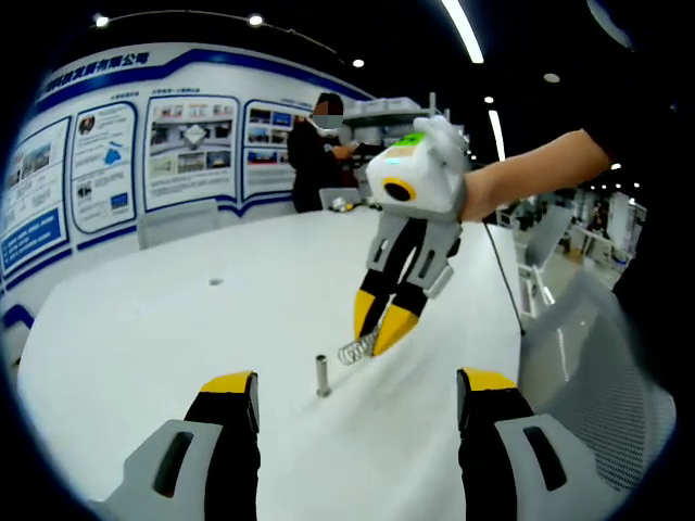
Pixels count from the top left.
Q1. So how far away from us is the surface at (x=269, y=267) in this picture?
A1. ~56.6 cm

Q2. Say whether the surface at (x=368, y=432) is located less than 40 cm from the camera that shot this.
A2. yes

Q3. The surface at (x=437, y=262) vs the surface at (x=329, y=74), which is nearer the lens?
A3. the surface at (x=437, y=262)

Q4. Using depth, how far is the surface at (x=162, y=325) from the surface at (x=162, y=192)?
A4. ~185.1 cm

